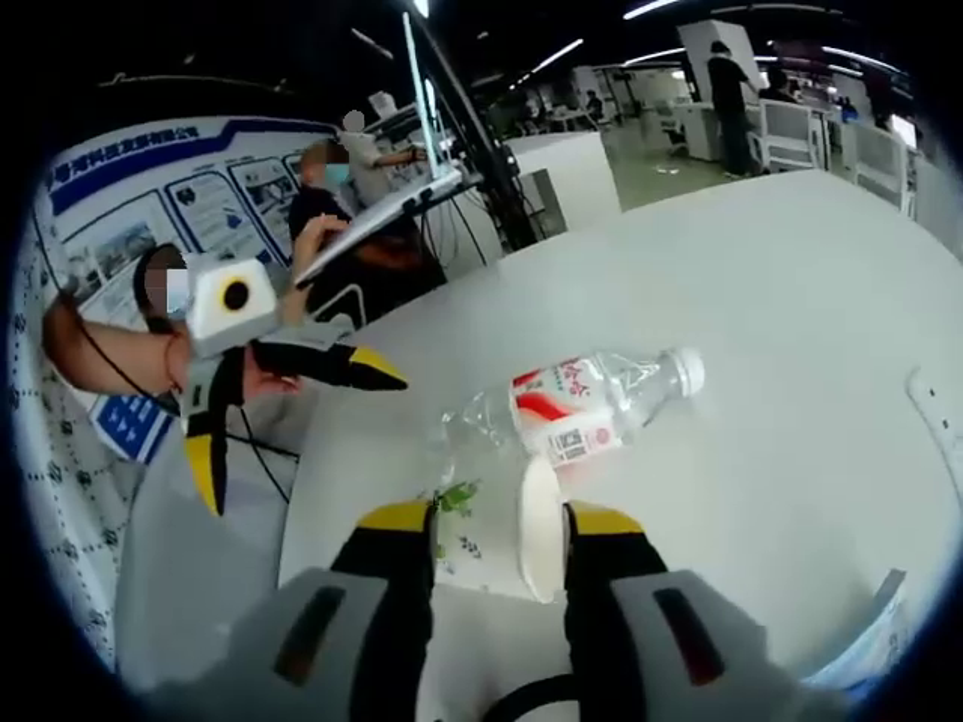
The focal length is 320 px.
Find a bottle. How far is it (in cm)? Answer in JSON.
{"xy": [583, 406], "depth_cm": 15.7}
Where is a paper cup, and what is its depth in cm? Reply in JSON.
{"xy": [500, 510], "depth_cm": 12.1}
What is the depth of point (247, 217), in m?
1.672
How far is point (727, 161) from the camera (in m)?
2.002
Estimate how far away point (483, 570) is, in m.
0.113
